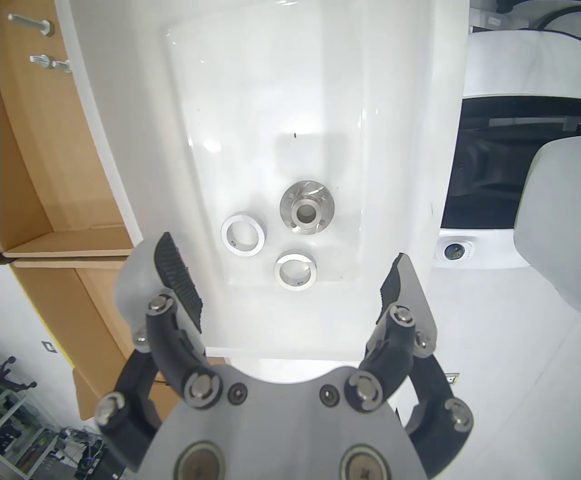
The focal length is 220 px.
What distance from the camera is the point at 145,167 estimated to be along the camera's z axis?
16.2 cm

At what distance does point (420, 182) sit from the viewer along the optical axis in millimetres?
208

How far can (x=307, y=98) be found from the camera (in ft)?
0.62

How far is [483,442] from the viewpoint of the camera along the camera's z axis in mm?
1555

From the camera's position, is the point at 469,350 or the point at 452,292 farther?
the point at 469,350

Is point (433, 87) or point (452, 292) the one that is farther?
point (452, 292)

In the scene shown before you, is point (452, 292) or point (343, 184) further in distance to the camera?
point (452, 292)

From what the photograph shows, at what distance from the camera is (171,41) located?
0.18 meters

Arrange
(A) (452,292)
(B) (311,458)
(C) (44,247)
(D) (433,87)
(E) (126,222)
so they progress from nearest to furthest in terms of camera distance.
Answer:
(B) (311,458) < (E) (126,222) < (D) (433,87) < (C) (44,247) < (A) (452,292)

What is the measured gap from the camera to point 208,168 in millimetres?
225

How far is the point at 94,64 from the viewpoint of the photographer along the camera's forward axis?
12.0cm

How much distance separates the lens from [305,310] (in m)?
0.29

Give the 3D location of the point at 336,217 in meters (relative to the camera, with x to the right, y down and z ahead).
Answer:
(0.057, -0.028, 0.232)

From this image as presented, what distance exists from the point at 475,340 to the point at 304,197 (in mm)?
1461

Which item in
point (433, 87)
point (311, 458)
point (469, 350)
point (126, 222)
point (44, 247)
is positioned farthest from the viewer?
point (469, 350)

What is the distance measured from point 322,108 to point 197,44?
124 mm

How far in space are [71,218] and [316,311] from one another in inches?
13.76

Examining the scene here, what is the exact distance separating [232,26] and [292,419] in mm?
261

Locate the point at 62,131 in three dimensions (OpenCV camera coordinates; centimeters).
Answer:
(-25.0, -12.7, 22.5)

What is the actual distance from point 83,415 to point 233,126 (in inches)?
22.33

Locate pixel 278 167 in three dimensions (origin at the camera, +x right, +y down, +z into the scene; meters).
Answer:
(-0.005, -0.076, 0.217)

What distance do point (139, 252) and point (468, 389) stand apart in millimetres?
1955

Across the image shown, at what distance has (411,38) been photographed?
0.537 ft
